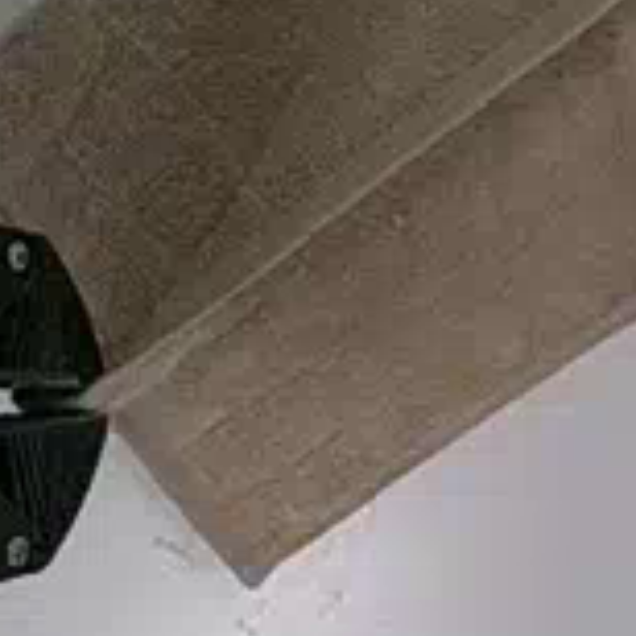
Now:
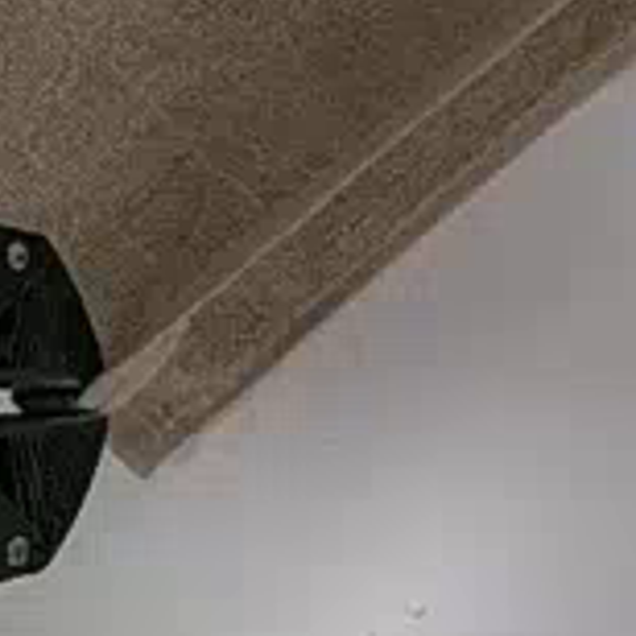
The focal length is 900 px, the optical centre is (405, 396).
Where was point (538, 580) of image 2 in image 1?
out of view
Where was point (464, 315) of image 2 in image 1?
[501, 524]
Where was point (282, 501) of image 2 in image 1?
out of view
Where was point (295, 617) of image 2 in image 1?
out of view
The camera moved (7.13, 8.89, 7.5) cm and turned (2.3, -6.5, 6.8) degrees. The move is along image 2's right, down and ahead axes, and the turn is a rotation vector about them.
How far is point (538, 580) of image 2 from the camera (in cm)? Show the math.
Same point in image 1: out of view, so can't triangulate
Depth by eye ≈ 33.7 cm
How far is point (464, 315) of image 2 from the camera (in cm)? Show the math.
Same point in image 1: (501, 524)
Lens distortion: small
Corrected for the turn = (501, 524) rotated by (-2.3, 6.5, -6.8) degrees = (624, 545)
Shift in y = 545 − 315 = 230 px
Pixels from centre = 545 − 396 = 149 px
Depth = (focal length × move down − pixels from centre × move ahead) / shift = (900 × 8.89 − 149 × 7.5) / 230 = (8001 − 1117.5) / 230 = 6883.5 / 230 = 29.9 cm
